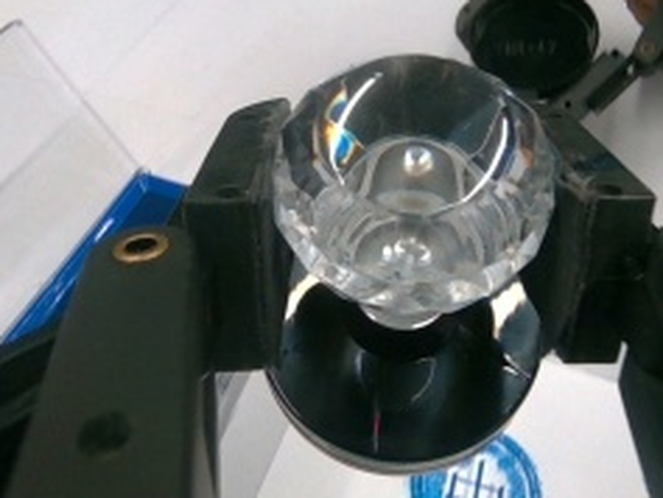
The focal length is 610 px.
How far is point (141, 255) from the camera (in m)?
0.076
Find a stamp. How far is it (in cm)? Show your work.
Location: (485, 491)
Edge pixels: (409, 479), (538, 479)
Span in the image = 538 - 409 = 129 px
Real span ≈ 4.5 cm
Distance = focal length · real span / span in the image = 610 · 4.5 / 129 = 21.3 cm
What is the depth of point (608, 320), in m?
0.086
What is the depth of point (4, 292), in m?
0.264
